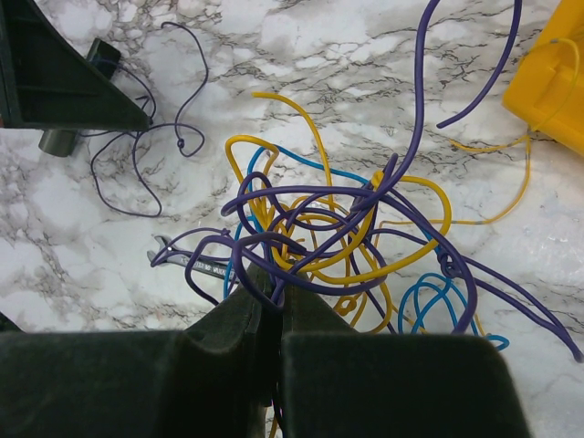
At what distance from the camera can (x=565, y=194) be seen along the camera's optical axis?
7.29 inches

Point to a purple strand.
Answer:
[270,274]

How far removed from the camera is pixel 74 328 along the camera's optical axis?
1.119ft

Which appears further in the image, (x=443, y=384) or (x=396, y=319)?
(x=396, y=319)

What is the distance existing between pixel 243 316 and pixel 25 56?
23.4 centimetres

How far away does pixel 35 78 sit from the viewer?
22.1 centimetres

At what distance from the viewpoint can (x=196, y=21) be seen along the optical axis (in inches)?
13.08

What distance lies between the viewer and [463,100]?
216mm

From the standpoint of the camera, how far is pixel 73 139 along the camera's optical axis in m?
0.38

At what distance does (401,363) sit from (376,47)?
0.842 ft

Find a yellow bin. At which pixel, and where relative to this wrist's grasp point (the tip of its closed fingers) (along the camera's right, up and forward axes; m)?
(557,82), offset (0.123, 0.081, 0.008)

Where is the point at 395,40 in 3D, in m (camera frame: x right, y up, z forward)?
(0.069, 0.122, 0.241)

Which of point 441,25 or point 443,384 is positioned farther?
point 441,25

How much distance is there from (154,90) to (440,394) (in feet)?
1.22

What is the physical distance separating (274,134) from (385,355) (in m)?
0.25

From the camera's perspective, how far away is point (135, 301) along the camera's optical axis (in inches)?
12.20

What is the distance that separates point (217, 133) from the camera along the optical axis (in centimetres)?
29.8

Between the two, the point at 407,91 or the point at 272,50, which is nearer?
the point at 407,91

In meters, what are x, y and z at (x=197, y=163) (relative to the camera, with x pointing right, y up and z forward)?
(-0.082, 0.048, 0.303)
